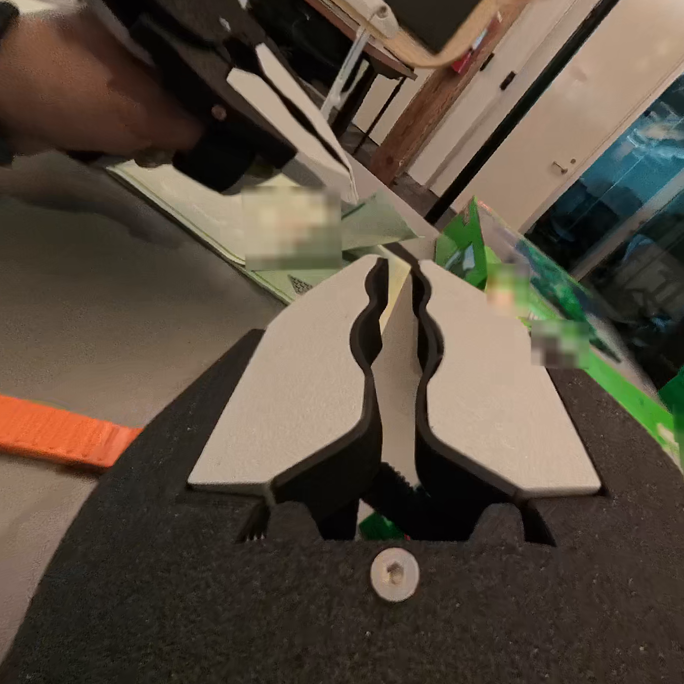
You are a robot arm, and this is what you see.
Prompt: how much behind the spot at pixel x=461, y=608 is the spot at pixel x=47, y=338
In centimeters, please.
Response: 12.7 centimetres

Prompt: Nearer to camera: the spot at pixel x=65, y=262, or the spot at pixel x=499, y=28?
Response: The spot at pixel x=65, y=262

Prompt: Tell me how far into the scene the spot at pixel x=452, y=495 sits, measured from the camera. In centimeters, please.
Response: 7.4 centimetres

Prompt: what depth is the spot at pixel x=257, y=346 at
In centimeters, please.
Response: 9.4 centimetres

